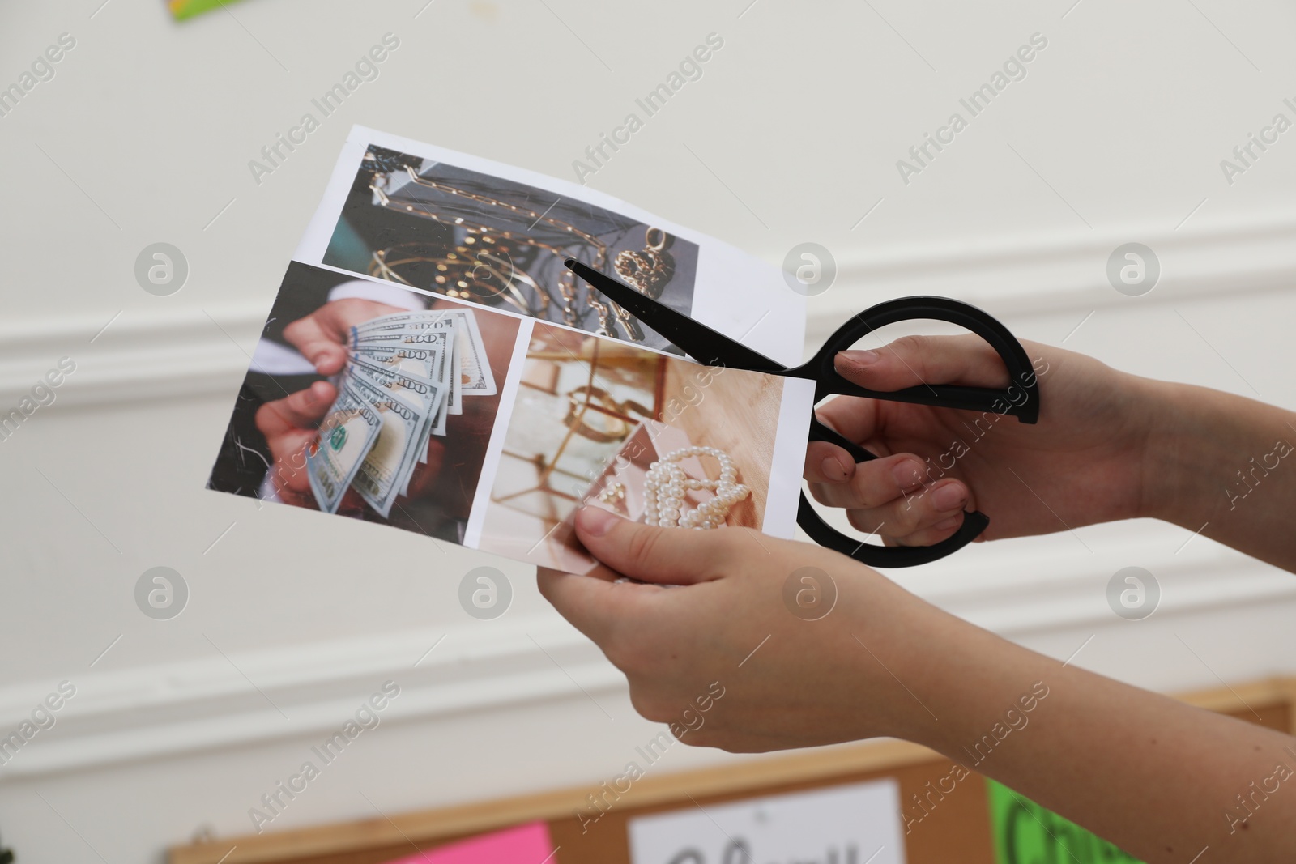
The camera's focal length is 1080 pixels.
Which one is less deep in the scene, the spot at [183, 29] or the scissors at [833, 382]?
The scissors at [833, 382]
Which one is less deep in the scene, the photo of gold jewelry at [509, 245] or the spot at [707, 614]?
The spot at [707, 614]
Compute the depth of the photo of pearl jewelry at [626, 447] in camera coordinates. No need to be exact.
36 cm
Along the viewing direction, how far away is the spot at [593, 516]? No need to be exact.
34 cm
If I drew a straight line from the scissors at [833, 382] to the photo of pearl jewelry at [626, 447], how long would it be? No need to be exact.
8 cm
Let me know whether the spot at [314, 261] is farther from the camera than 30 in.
Nope
